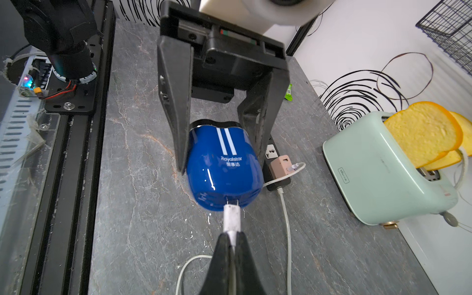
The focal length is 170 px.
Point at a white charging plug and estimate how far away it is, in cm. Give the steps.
Position in the image: (232, 214)
Edges: (232, 204), (232, 245)
Size in pixels = 245 - 204 = 41 px
Real size: about 2.2 cm
Distance from the camera = focal length * real size / size in pixels = 170 * 2.2 / 41 = 9.1 cm
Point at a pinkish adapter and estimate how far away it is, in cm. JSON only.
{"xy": [280, 163], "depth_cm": 33.2}
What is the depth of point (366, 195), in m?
0.38
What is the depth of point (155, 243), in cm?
26.3
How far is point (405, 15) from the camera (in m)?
0.46
